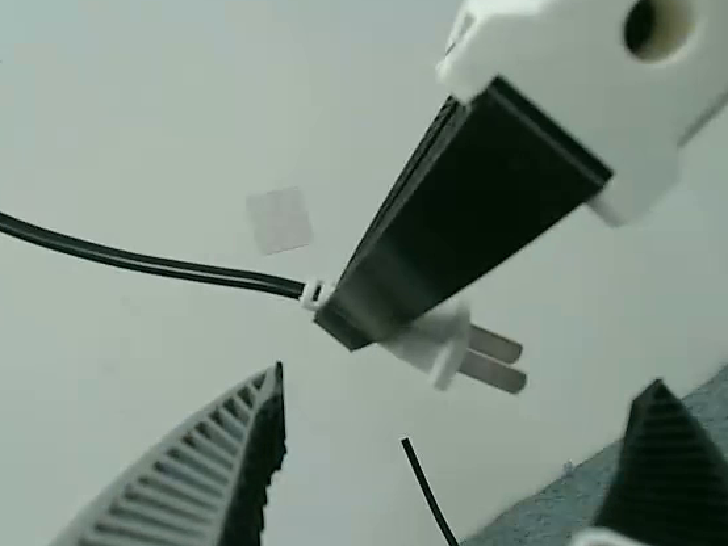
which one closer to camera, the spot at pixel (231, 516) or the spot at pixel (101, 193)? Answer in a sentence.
When the spot at pixel (231, 516) and the spot at pixel (101, 193) are compared by distance to the camera, the closer is the spot at pixel (231, 516).
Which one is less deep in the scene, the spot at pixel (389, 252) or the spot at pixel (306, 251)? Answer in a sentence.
Between the spot at pixel (306, 251) and the spot at pixel (389, 252), the nearer to the camera turns out to be the spot at pixel (389, 252).
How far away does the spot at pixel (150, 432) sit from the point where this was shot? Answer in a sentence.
Looking through the camera, the spot at pixel (150, 432) is about 49.2 cm away.
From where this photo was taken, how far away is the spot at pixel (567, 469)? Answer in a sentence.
In camera coordinates, the spot at pixel (567, 469) has a depth of 64.0 cm.
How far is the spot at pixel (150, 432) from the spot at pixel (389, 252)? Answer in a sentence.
A string stretched from the spot at pixel (150, 432) to the spot at pixel (389, 252) would measure 45.2 cm.
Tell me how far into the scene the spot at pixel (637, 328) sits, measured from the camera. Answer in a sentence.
From the viewpoint of this photo, the spot at pixel (637, 328) is 70.6 cm away.
